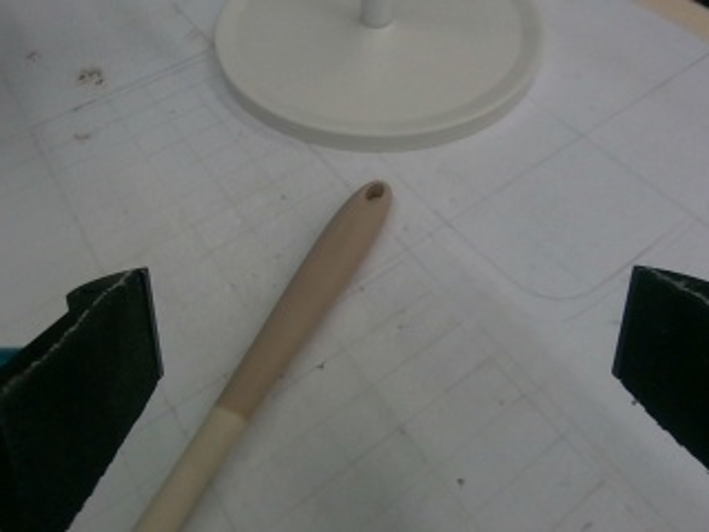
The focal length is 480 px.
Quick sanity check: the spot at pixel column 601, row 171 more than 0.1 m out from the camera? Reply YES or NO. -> YES
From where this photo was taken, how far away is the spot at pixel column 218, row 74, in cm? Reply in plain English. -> The distance from the camera to the spot at pixel column 218, row 74 is 30.2 cm.
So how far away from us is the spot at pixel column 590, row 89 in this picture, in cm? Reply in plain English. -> Looking through the camera, the spot at pixel column 590, row 89 is about 29.4 cm away.
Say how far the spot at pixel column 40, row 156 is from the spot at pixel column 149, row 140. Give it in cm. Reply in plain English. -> The actual distance between the spot at pixel column 40, row 156 and the spot at pixel column 149, row 140 is close to 6.2 cm.
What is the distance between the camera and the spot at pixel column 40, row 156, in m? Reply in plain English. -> The spot at pixel column 40, row 156 has a depth from the camera of 0.266 m.
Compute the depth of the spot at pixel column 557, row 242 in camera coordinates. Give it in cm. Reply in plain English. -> In this image, the depth of the spot at pixel column 557, row 242 is roughly 23.6 cm.
